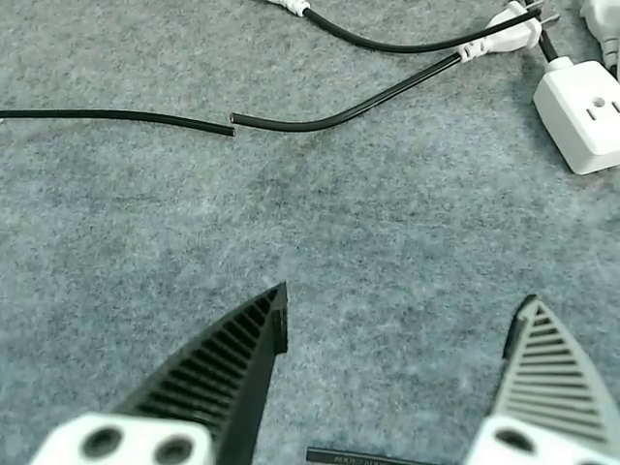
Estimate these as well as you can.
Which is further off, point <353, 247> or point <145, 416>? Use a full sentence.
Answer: Seen from the camera, of point <353, 247> and point <145, 416> the further one is point <353, 247>.
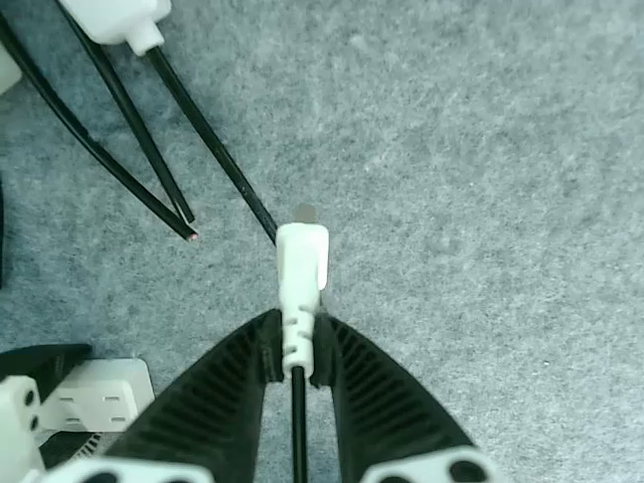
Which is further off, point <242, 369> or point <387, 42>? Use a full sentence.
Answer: Seen from the camera, of point <242, 369> and point <387, 42> the further one is point <387, 42>.
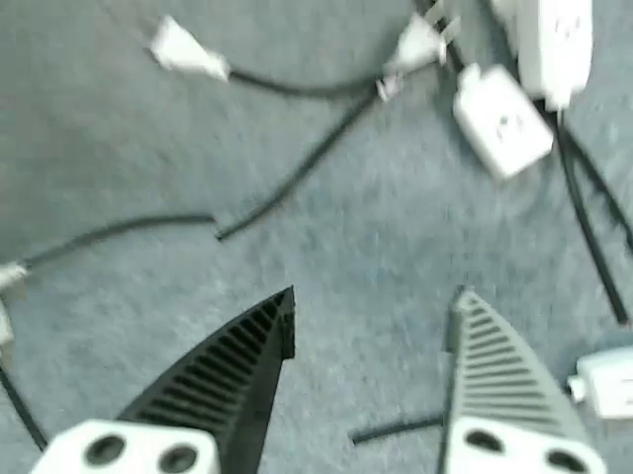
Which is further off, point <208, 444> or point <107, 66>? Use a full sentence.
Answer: Seen from the camera, of point <208, 444> and point <107, 66> the further one is point <107, 66>.
